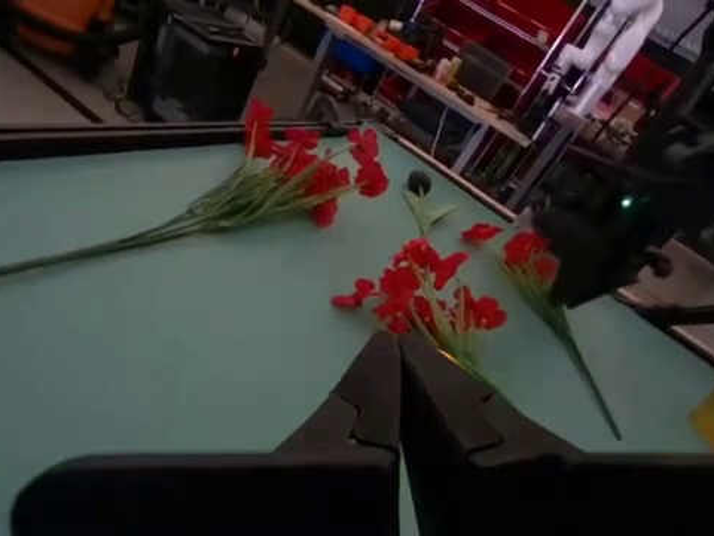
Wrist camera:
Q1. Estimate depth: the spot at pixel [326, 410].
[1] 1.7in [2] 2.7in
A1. [2]

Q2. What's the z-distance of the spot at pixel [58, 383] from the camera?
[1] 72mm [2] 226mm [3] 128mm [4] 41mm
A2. [2]

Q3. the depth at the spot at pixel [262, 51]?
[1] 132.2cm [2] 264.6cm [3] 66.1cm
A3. [2]

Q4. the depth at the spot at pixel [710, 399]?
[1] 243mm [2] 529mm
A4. [2]

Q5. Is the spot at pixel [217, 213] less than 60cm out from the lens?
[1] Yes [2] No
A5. [1]

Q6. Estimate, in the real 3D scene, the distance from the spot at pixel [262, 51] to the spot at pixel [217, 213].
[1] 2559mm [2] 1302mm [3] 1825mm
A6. [1]

